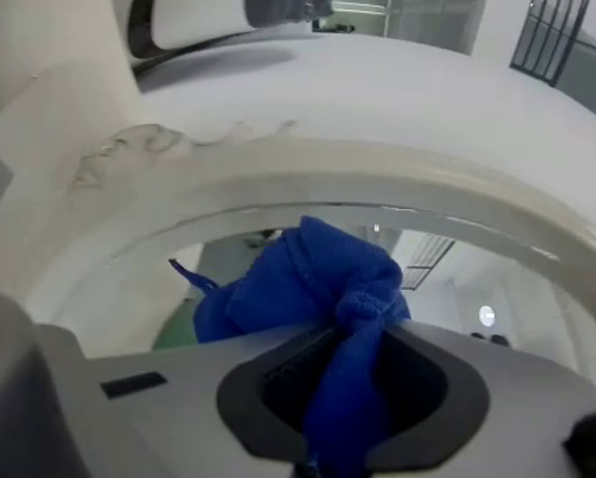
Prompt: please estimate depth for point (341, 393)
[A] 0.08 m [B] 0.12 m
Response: A

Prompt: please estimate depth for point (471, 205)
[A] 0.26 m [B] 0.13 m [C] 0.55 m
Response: B

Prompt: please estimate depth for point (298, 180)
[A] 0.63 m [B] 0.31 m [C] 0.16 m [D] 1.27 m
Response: C

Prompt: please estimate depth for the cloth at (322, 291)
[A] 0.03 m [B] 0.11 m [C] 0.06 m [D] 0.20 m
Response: B

